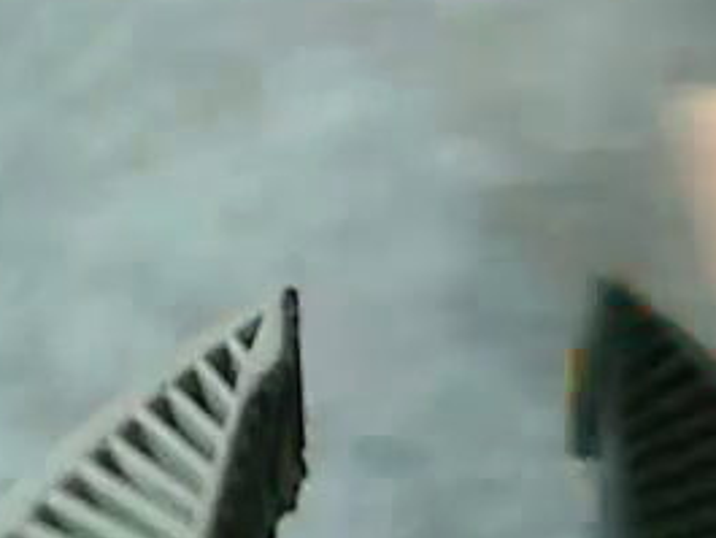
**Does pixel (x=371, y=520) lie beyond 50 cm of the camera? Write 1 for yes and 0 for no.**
0

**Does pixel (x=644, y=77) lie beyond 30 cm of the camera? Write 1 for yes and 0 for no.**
0

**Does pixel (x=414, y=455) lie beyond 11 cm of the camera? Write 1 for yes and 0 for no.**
1

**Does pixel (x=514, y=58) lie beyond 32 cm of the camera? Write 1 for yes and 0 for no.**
0

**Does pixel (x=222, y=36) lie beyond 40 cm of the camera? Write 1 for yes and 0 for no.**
0

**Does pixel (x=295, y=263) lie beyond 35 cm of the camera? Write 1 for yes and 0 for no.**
0

